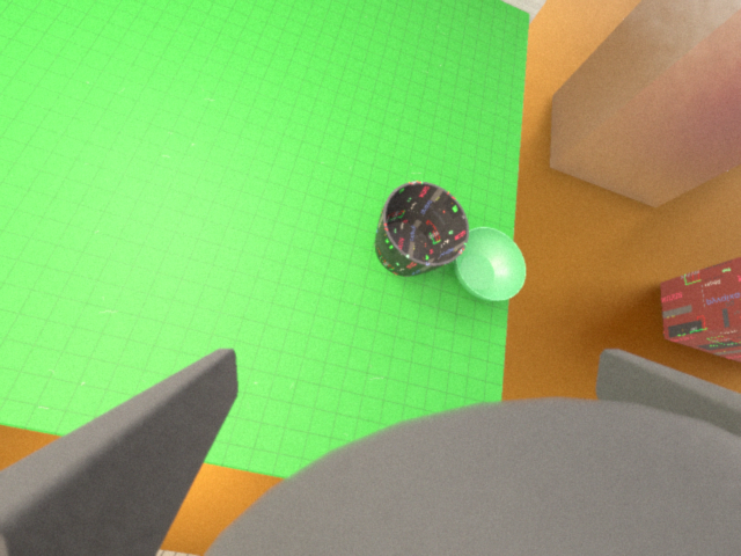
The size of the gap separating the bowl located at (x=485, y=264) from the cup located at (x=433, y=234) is 1 centimetre.
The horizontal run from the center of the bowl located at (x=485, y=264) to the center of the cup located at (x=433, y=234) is 10 centimetres.
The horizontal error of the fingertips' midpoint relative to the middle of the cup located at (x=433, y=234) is 21 centimetres.
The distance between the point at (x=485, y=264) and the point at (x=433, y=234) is 8 centimetres.
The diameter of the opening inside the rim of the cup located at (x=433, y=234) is 9 centimetres.
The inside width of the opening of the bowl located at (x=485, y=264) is 9 centimetres.
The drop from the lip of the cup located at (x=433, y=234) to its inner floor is 7 centimetres.
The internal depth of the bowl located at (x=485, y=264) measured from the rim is 3 centimetres.
